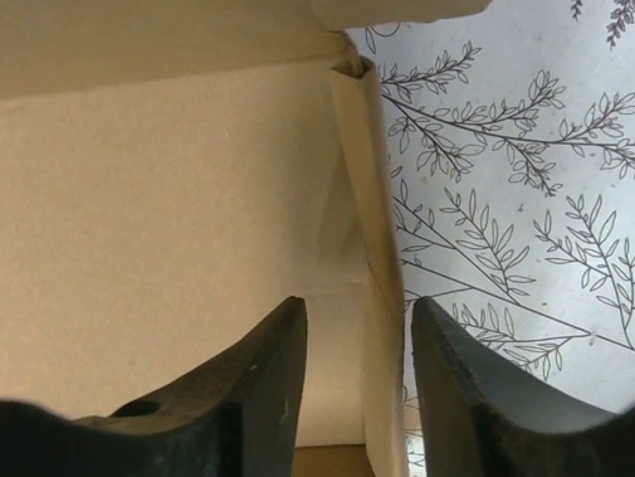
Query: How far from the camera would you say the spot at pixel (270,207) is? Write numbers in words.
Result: Seventeen centimetres
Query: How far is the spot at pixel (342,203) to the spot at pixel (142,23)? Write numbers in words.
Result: Eight centimetres
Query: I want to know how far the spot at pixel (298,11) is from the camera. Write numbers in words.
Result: Fifteen centimetres
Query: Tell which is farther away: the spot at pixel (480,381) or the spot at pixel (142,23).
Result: The spot at pixel (142,23)
